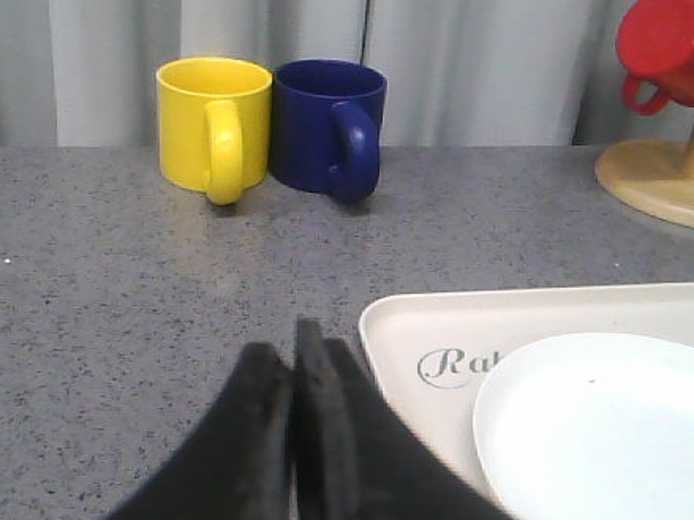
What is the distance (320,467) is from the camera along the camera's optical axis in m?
0.10

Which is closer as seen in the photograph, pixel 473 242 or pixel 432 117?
pixel 473 242

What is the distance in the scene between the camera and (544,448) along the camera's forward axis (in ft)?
1.28

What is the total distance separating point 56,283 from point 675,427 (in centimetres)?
35.4

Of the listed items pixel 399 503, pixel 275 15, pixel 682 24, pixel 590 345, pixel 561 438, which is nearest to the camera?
pixel 399 503

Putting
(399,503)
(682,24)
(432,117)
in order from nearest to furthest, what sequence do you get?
(399,503)
(682,24)
(432,117)

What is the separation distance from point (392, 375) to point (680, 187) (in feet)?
1.12

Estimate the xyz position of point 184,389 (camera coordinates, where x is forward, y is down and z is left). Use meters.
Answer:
(0.400, 0.067, 0.084)

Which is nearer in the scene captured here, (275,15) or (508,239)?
(508,239)

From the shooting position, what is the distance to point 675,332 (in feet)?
1.58

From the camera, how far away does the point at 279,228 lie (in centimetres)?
54.9

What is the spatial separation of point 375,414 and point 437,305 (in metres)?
0.38

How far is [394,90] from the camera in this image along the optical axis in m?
0.66

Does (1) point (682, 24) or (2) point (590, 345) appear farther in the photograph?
(1) point (682, 24)

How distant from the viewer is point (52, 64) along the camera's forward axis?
0.61 meters

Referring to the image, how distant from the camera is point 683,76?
0.54 metres

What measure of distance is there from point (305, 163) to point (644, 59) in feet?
0.81

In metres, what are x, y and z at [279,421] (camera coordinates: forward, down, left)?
(0.099, 0.020, 0.009)

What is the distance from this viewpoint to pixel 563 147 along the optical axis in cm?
71.7

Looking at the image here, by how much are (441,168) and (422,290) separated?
0.621 feet

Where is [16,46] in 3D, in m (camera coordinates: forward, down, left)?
(0.612, -0.175, 0.270)

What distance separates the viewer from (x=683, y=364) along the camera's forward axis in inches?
17.02

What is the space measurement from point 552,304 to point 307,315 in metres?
0.15
